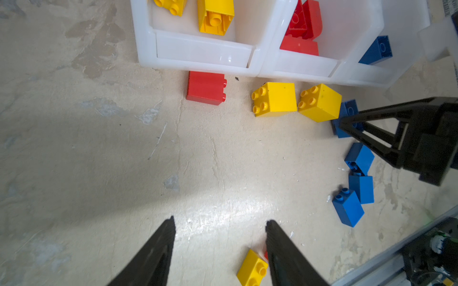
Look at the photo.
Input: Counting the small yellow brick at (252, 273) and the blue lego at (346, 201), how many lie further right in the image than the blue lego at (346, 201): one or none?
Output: None.
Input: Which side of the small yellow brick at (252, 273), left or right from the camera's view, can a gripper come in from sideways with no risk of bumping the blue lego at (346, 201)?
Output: Left.
